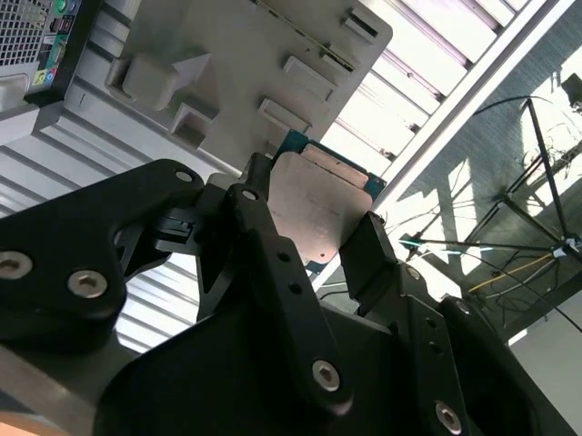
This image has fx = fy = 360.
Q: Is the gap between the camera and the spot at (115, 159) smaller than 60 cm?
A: yes
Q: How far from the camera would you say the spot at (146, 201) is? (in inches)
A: 3.6 in from the camera.
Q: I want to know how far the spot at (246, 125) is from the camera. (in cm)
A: 38.6 cm from the camera.
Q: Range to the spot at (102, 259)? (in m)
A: 0.069 m from the camera.
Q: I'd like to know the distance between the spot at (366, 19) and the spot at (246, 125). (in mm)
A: Somewhere around 155 mm.
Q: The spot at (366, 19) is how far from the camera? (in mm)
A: 321 mm from the camera.
